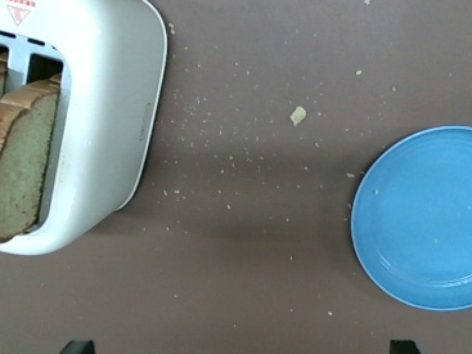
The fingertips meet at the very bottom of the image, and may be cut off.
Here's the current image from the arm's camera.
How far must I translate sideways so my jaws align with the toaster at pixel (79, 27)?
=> left 12.9 centimeters
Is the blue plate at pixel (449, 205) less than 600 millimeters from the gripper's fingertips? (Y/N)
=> Y
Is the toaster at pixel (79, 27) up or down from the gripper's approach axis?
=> up
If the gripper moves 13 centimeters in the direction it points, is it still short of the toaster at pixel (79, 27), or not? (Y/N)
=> Y
